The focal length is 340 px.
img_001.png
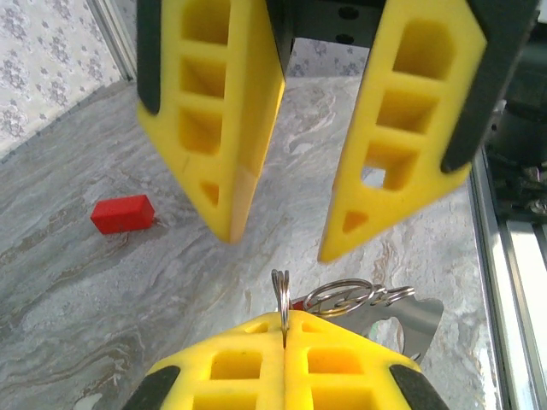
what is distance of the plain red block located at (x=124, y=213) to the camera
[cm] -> 37.5 centimetres
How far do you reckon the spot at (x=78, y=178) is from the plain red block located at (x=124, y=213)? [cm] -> 17.8 centimetres
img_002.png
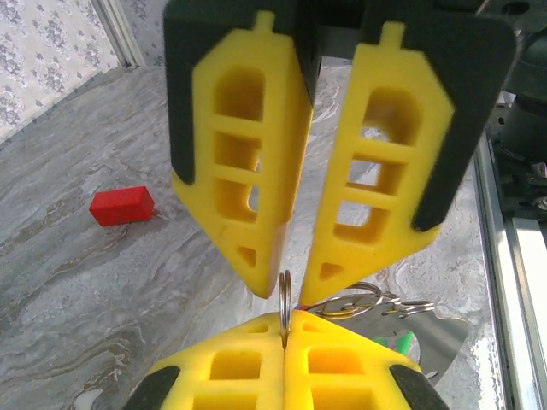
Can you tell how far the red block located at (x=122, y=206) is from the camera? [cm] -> 36.8 centimetres
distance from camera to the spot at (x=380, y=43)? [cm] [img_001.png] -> 6.3 centimetres
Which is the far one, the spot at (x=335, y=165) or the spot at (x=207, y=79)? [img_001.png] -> the spot at (x=335, y=165)
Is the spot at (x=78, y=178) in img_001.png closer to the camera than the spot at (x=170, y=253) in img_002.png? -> no
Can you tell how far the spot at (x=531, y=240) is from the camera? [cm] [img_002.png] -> 30.2 centimetres
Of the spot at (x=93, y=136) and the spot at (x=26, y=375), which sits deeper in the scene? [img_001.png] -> the spot at (x=93, y=136)
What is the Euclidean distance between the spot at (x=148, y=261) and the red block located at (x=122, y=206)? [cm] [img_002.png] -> 7.2 centimetres
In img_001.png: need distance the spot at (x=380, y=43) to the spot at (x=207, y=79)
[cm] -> 3.8 centimetres
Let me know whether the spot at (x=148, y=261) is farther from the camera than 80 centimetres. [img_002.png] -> no
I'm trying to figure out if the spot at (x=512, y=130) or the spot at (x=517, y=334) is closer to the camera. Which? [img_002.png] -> the spot at (x=517, y=334)
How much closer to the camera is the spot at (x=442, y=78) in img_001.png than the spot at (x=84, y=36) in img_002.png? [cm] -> 64.0 centimetres
